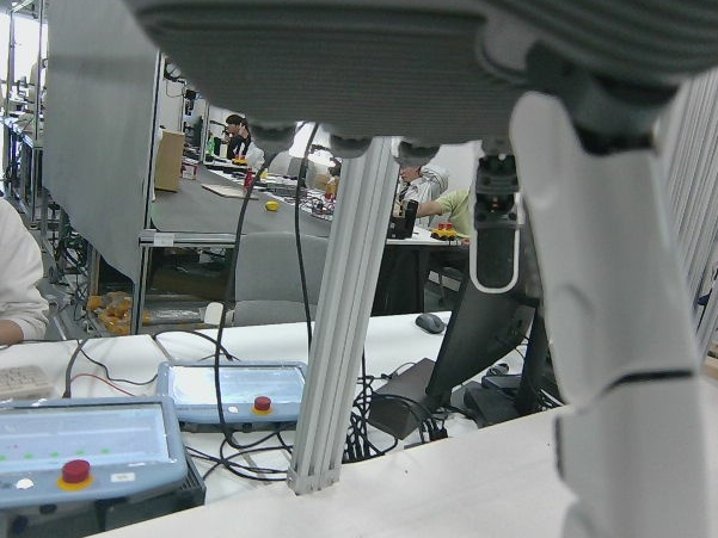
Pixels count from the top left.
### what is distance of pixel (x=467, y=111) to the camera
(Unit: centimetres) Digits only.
10.7

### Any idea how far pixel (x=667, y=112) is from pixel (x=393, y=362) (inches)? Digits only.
51.7

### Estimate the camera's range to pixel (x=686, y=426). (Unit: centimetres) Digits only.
8.1

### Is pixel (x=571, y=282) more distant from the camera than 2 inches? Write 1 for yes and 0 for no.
1

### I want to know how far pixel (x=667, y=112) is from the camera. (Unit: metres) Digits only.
0.078

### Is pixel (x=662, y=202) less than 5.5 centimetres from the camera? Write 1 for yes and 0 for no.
0

